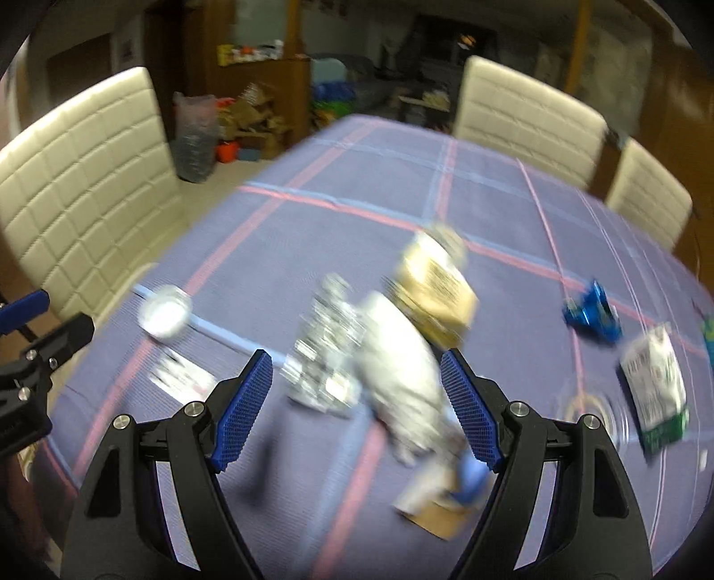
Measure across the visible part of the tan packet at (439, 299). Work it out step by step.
True size ~ 5.8 cm
Edge pixels: (402, 256), (467, 330)
Size in pixels = sqrt((467 - 402)**2 + (330 - 256)**2) = 98 px
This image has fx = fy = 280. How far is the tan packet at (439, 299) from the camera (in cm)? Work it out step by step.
Depth = focal length * true size / size in pixels = 280 * 5.8 / 98 = 16.6 cm
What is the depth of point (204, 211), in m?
1.535
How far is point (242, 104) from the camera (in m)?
1.656
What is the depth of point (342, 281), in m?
0.199
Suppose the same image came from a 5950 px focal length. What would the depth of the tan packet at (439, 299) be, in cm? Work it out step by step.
Depth = focal length * true size / size in pixels = 5950 * 5.8 / 98 = 352.1 cm
